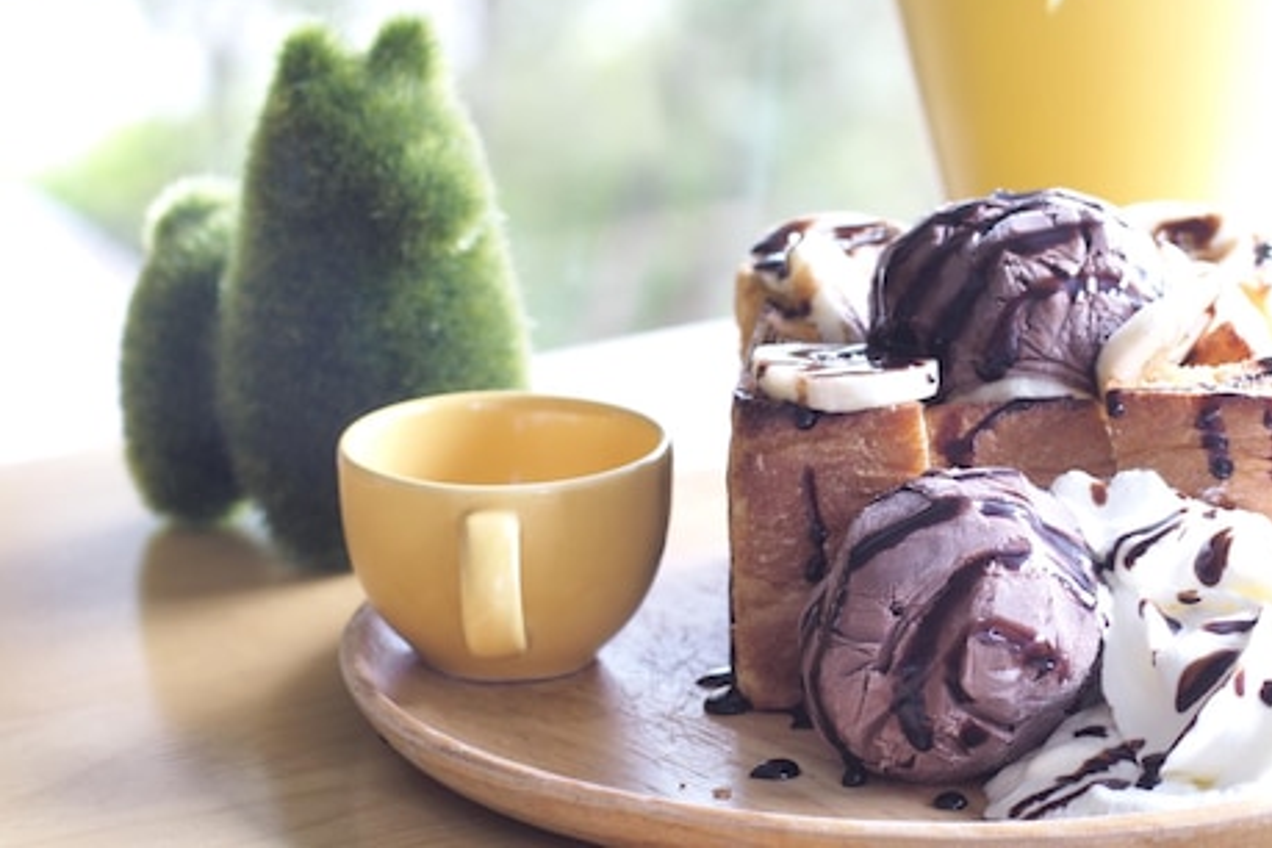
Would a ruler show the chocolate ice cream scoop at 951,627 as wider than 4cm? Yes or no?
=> Yes.
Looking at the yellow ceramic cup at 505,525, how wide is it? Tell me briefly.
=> 7cm
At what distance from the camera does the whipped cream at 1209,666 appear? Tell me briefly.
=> Depth: 68cm.
